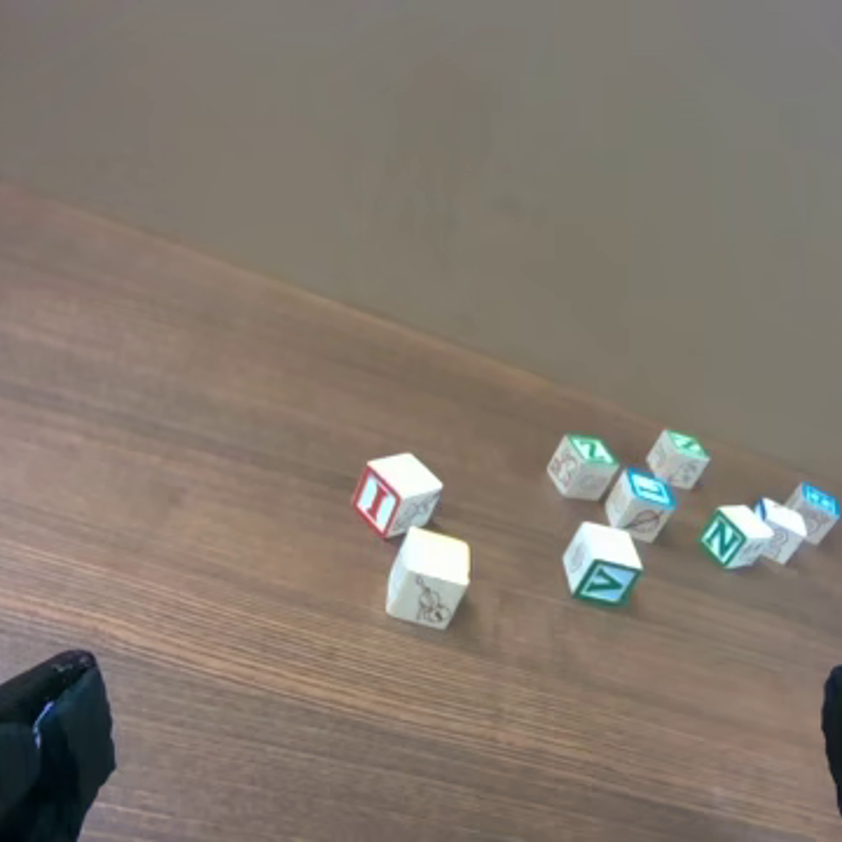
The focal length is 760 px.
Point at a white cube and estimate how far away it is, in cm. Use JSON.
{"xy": [424, 585], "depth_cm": 33.7}
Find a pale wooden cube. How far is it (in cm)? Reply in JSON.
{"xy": [398, 489], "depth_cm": 37.8}
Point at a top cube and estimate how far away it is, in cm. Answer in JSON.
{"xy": [679, 457], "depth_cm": 55.4}
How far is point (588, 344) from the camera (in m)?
0.636
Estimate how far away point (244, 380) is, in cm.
46.3
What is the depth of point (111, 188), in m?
0.575
